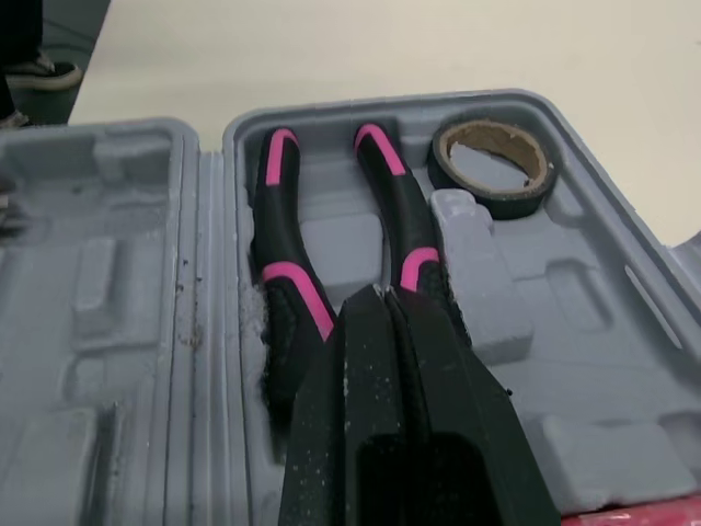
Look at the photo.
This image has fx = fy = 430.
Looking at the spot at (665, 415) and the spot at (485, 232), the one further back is the spot at (485, 232).
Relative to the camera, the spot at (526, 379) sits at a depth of 11 cm.
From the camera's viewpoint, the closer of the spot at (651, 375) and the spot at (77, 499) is the spot at (77, 499).
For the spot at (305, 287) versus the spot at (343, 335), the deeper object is the spot at (305, 287).
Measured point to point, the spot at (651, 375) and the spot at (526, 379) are 3 cm apart.
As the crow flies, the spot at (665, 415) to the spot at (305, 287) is 9 cm.
